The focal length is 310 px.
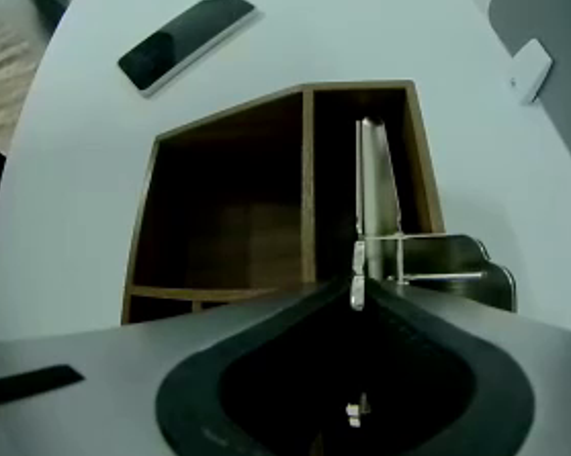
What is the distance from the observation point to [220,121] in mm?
176

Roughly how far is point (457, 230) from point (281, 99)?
0.170 m

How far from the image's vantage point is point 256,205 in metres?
0.247

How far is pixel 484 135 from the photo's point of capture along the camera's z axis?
0.232 meters

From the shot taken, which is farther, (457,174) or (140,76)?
(140,76)

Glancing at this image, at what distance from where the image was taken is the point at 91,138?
0.303 meters

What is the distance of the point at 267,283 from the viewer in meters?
0.233

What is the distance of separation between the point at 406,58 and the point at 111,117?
1.052ft

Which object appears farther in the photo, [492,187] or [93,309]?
[93,309]

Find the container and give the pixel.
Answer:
(217,207)

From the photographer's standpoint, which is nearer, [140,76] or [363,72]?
[363,72]

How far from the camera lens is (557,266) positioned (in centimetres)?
19.8

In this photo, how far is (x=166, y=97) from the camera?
0.299 meters

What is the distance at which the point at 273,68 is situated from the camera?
28.6cm

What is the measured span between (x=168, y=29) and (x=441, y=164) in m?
0.342

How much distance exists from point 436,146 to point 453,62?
0.352ft

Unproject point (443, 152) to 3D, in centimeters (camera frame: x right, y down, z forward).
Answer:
(13.4, -5.9, 23.6)

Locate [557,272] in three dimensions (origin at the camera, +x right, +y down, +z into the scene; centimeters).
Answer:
(21.0, 5.2, 19.7)
